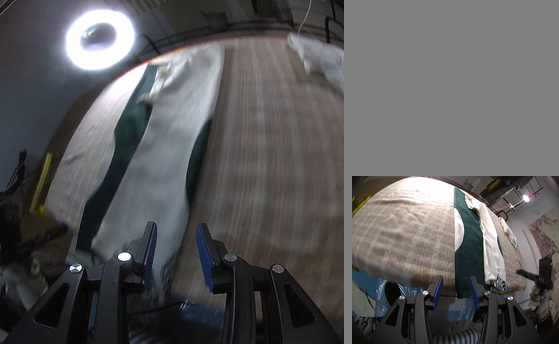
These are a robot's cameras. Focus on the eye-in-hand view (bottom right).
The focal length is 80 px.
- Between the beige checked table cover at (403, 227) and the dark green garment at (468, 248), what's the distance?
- 17.0 cm.
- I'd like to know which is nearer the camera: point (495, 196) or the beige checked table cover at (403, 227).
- The beige checked table cover at (403, 227).
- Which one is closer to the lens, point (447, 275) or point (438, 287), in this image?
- Point (438, 287).
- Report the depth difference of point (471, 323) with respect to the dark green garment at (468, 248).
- 22.5 cm.
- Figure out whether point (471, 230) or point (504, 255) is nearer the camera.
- Point (471, 230).
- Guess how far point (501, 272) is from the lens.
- 25.4 cm.
